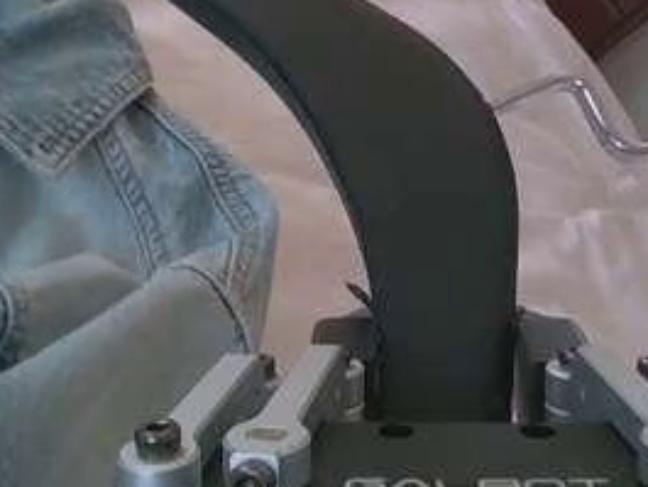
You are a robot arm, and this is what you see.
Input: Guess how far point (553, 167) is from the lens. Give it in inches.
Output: Maybe 40.5 inches.
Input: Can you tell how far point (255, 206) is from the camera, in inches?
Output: Around 16.6 inches.
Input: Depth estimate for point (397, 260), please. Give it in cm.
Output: I'd say 19.9 centimetres.
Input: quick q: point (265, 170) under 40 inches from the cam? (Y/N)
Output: Y
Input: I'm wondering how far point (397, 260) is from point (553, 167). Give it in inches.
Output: That's roughly 34.2 inches.
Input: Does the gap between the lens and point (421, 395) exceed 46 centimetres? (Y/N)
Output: N
